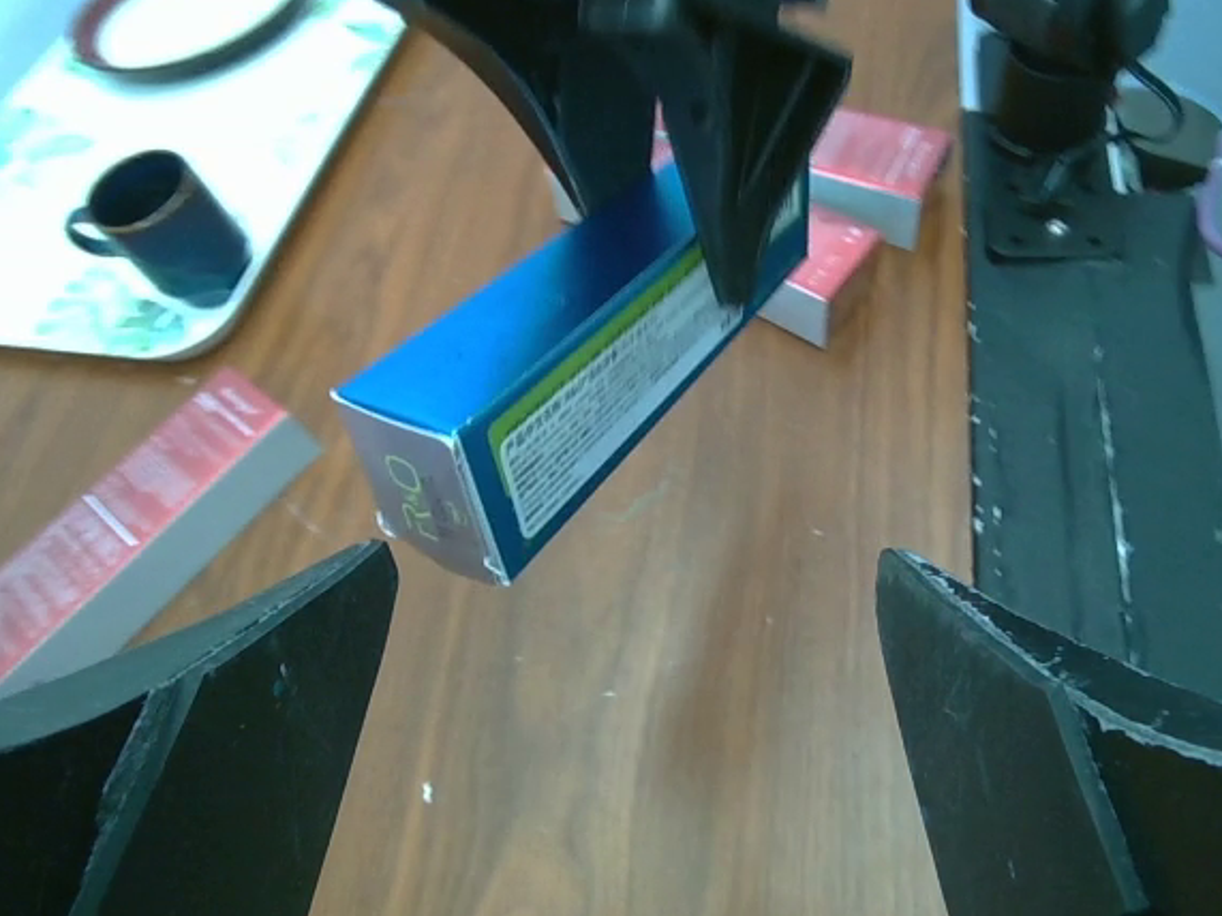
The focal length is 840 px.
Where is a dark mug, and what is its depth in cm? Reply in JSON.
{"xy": [153, 212], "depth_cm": 49.9}
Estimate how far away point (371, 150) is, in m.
0.592
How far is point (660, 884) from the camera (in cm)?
32.8
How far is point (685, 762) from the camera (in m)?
0.351
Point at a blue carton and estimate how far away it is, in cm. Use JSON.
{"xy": [499, 416], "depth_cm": 18.6}
